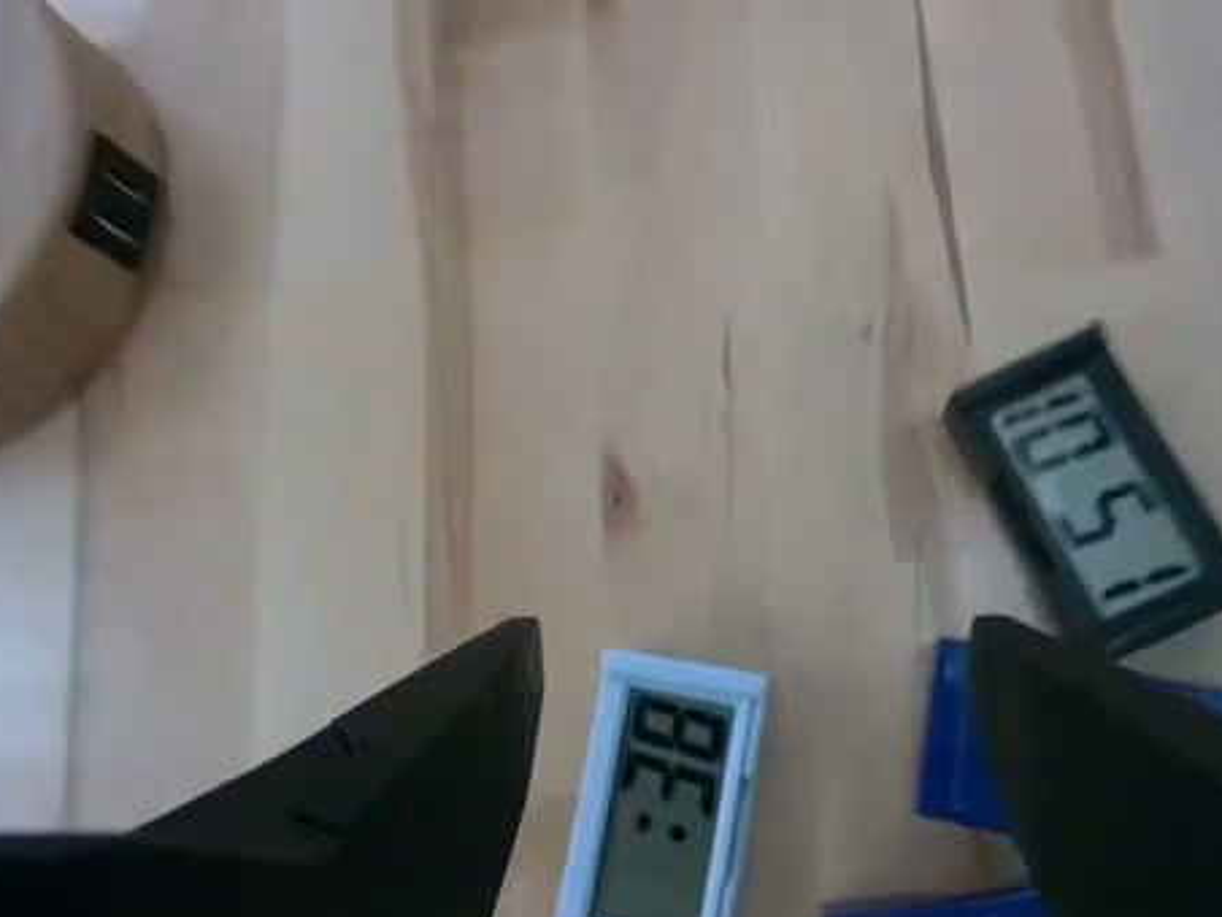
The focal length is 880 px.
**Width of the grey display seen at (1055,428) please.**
21 mm

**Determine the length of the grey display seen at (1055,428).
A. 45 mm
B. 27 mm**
A

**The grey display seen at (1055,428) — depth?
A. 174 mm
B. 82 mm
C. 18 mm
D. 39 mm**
A

